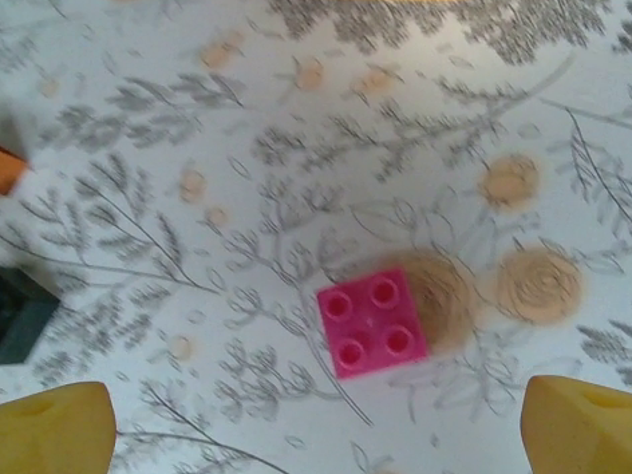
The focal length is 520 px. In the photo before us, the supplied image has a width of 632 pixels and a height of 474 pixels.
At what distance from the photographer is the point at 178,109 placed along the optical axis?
9.22 inches

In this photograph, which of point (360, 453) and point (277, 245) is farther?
point (277, 245)

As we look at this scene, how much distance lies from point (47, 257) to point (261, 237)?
0.339 feet

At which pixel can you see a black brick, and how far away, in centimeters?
(2, 312), 20.9 centimeters

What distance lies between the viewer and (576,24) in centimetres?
19.8

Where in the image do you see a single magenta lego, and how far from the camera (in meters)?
(371, 322), 0.178 meters

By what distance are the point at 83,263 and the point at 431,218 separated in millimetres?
152

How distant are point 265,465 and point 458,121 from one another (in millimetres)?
149

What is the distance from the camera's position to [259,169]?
0.719ft

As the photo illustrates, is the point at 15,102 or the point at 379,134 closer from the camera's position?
the point at 379,134

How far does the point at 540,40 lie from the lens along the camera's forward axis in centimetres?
20.0

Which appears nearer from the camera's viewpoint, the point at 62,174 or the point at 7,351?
the point at 7,351

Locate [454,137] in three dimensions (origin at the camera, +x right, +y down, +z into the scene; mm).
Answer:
(54, -39, 201)

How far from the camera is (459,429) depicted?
18.3 cm

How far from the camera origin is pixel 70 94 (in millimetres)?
251

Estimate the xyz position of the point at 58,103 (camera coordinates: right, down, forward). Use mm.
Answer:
(-127, -66, 252)

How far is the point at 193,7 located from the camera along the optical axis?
243 mm

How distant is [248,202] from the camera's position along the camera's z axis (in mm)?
217

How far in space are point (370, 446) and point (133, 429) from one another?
95 millimetres
